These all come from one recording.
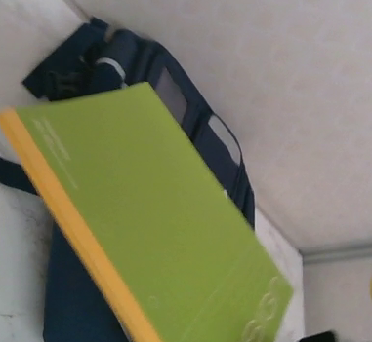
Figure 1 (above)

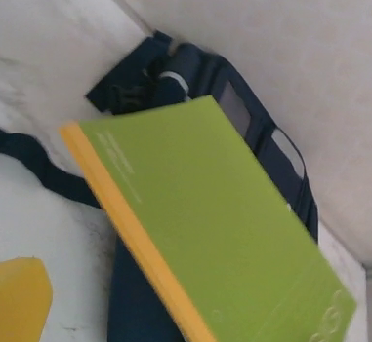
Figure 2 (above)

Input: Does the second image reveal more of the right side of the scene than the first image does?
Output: no
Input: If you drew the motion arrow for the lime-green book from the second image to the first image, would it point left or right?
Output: left
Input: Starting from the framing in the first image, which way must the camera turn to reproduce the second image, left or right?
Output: left
